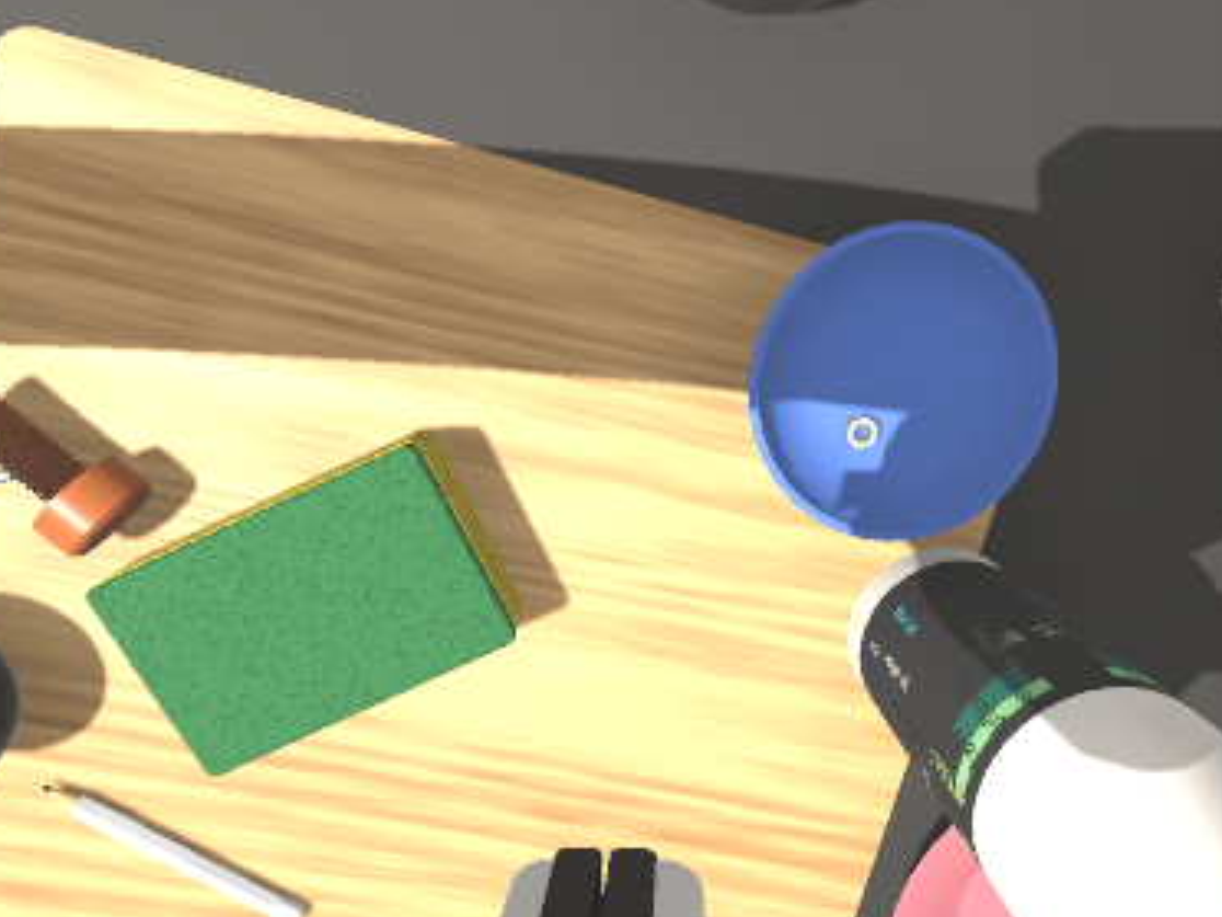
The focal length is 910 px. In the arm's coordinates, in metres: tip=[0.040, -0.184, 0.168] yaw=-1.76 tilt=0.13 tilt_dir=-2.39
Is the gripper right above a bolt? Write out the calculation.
Bolt: at (47, 471)
Where the gripper would land: (594, 508)
Offset right in the picture ≈ -0.159 m
Offset up in the picture ≈ 0.021 m
Picture right, in the arm's axes = (cos(yaw), sin(yaw)) = (cos(-1.76), sin(-1.76)) = (-0.188, -0.982)
Picture up, in the arm's axes = (-sin(yaw), cos(yaw)) = (0.982, -0.188)
Move = offset right · picture right + offset up · picture up = -0.159 · (-0.188, -0.982) + 0.021 · (0.982, -0.188) = (0.051, 0.152) m
Goal = tip + move = (0.040, -0.184) + (0.051, 0.152) = (0.091, -0.032) m
Distance to move = √(0.051² + 0.152²) = 0.160 m
Lined up (within 0.02 m)? 0.160 ≥ 0.02, so no
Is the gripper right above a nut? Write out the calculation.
Nut: at (865, 438)
Where the gripper would land: (594, 508)
Offset right in the picture ≈ 0.090 m
Offset up in the picture ≈ 0.024 m
Picture right, in the arm's axes = (cos(yaw), sin(yaw)) = (cos(-1.76), sin(-1.76)) = (-0.188, -0.982)
Picture up, in the arm's axes = (-sin(yaw), cos(yaw)) = (0.982, -0.188)
Move = offset right · picture right + offset up · picture up = 0.090 · (-0.188, -0.982) + 0.024 · (0.982, -0.188) = (0.007, -0.093) m
Goal = tip + move = (0.040, -0.184) + (0.007, -0.093) = (0.047, -0.277) m
Distance to move = √(0.007² + (-0.093)²) = 0.093 m
Lined up (within 0.02 m)? 0.093 ≥ 0.02, so no
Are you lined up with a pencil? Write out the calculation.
Pencil: at (179, 856)
Where the gripper would land: (594, 508)
Offset right in the picture ≈ -0.146 m
Offset up in the picture ≈ -0.121 m
Picture right, in the arm's axes = (cos(yaw), sin(yaw)) = (cos(-1.76), sin(-1.76)) = (-0.188, -0.982)
Picture up, in the arm's axes = (-sin(yaw), cos(yaw)) = (0.982, -0.188)
Move = offset right · picture right + offset up · picture up = -0.146 · (-0.188, -0.982) + (-0.121) · (0.982, -0.188) = (-0.091, 0.166) m
Goal = tip + move = (0.040, -0.184) + (-0.091, 0.166) = (-0.051, -0.018) m
Distance to move = √((-0.091)² + 0.166²) = 0.189 m
Lined up (within 0.02 m)? 0.189 ≥ 0.02, so no
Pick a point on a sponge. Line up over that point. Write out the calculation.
Sponge: at (313, 603)
Where the gripper would land: (594, 508)
Offset right in the picture ≈ -0.084 m
Offset up in the picture ≈ -0.018 m
Picture right, in the arm's axes = (cos(yaw), sin(yaw)) = (cos(-1.76), sin(-1.76)) = (-0.188, -0.982)
Picture up, in the arm's axes = (-sin(yaw), cos(yaw)) = (0.982, -0.188)
Move = offset right · picture right + offset up · picture up = -0.084 · (-0.188, -0.982) + (-0.018) · (0.982, -0.188) = (-0.002, 0.086) m
Goal = tip + move = (0.040, -0.184) + (-0.002, 0.086) = (0.038, -0.098) m
Distance to move = √((-0.002)² + 0.086²) = 0.086 m
Lined up already (within 0.02 m)? 0.086 ≥ 0.02, so no
